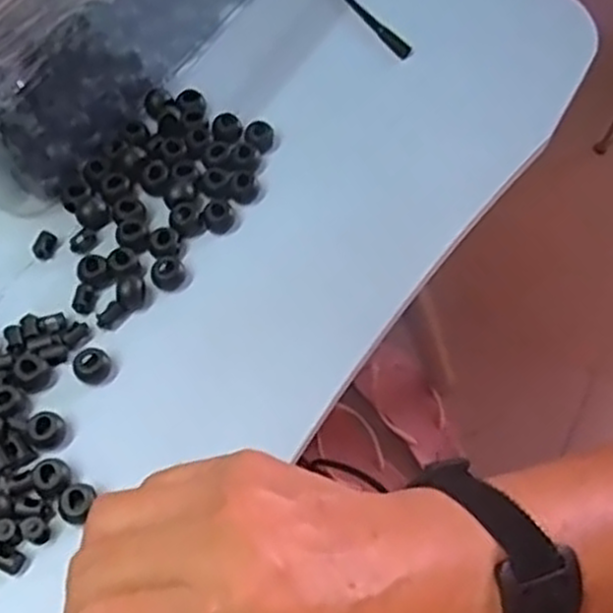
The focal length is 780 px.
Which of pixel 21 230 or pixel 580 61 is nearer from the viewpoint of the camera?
pixel 21 230

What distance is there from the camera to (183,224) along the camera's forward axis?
42.4 cm

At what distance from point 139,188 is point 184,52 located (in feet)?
0.330

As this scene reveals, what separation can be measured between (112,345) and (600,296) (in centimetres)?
107.4

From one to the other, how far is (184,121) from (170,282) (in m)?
0.108

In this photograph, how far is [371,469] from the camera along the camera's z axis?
3.520ft

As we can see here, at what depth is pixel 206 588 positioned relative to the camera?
21.4cm

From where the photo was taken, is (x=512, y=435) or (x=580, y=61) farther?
(x=512, y=435)

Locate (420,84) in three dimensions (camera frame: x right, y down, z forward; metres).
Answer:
(0.069, -0.135, 0.485)

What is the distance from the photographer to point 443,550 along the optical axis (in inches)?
10.29

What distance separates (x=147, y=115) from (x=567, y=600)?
340 mm

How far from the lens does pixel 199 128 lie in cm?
45.3

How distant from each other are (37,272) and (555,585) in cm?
29.2

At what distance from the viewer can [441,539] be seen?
0.265 meters

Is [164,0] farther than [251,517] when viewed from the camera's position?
Yes

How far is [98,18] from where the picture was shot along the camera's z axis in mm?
464

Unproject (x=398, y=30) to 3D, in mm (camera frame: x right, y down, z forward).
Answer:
(57, -173, 499)

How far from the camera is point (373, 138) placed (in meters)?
0.485

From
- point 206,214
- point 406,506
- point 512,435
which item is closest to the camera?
point 406,506

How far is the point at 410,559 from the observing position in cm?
25.1

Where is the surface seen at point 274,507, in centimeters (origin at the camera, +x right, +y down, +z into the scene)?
(-1.0, 6.2, 24.0)

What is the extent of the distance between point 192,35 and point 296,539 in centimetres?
35.0

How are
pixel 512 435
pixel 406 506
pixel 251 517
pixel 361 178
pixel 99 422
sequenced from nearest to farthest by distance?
pixel 251 517, pixel 406 506, pixel 99 422, pixel 361 178, pixel 512 435
